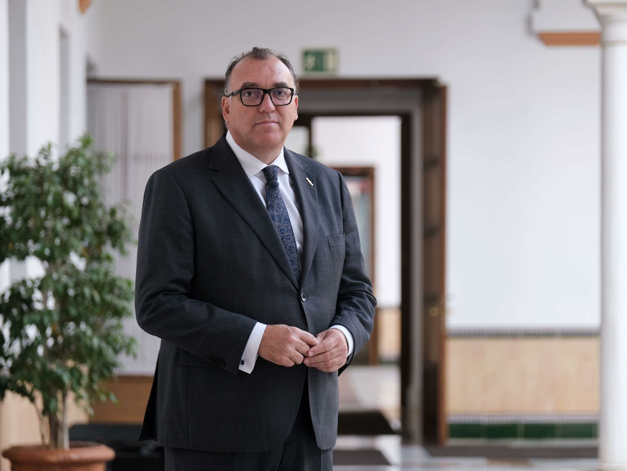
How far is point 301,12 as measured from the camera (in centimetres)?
1174

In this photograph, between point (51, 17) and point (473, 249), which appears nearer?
point (51, 17)

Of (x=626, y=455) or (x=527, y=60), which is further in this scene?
(x=527, y=60)

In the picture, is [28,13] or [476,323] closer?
[28,13]

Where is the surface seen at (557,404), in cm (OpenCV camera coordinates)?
(188, 130, 1188)

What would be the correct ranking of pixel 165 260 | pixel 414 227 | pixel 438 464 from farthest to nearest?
pixel 414 227, pixel 438 464, pixel 165 260

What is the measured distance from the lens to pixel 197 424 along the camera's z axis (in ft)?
11.3

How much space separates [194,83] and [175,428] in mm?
8353

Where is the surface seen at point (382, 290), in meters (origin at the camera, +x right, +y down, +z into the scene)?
(1.00, 0.80, 22.37)

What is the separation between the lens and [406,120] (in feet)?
45.0

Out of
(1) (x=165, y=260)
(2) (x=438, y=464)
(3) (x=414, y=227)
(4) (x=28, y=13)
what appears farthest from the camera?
(3) (x=414, y=227)

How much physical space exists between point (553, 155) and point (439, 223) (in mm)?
1091

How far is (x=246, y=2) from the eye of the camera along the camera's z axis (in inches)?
462

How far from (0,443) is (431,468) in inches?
161

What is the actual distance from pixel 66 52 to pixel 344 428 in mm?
4622

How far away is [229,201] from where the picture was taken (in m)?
3.55

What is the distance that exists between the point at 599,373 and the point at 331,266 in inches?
213

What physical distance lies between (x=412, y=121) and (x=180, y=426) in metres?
10.3

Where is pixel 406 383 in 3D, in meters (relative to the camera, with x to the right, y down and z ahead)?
(0.90, 1.43, 14.93)

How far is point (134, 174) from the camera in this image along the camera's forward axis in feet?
36.4

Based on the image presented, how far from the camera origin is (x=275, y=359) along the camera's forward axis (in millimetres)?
3387

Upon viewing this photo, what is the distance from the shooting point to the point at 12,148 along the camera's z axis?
318 inches

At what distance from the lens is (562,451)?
11.4 m
